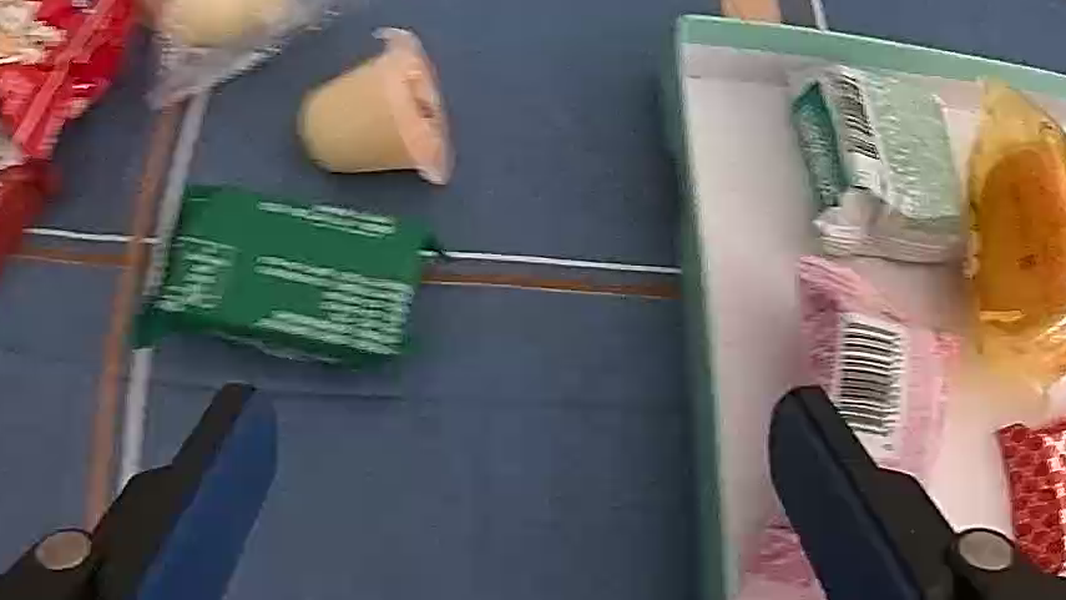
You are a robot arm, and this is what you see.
[request] From this photo, how wide is the green pack at pixel [274, 273] in inches?
[reply] 1.6 inches
[request] Give me the depth of the green pack at pixel [274, 273]. Give it in inches.
[reply] 7.6 inches
